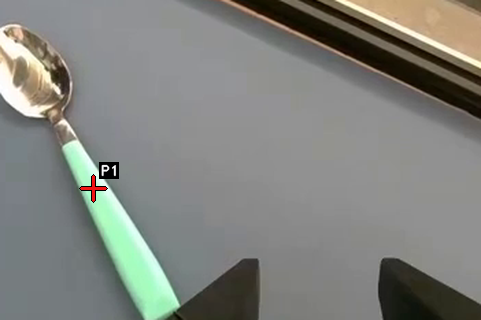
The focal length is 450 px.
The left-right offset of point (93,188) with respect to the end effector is 4.5 in to the left.
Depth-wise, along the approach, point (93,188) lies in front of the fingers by 5.1 in.
